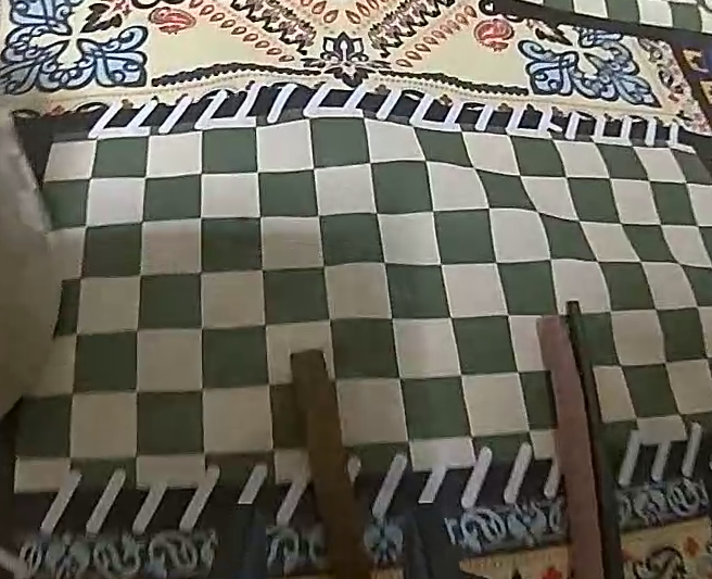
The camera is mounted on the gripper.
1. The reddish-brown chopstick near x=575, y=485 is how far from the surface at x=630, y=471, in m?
approx. 0.016 m
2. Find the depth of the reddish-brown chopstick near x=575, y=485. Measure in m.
approx. 0.145 m
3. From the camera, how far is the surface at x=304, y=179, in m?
approx. 0.174 m
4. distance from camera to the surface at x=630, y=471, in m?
approx. 0.149 m
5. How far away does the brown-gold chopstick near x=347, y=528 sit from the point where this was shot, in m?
approx. 0.132 m
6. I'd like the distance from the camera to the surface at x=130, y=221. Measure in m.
approx. 0.161 m
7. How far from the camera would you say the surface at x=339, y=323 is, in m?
approx. 0.156 m
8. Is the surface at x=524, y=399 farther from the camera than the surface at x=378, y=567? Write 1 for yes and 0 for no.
1
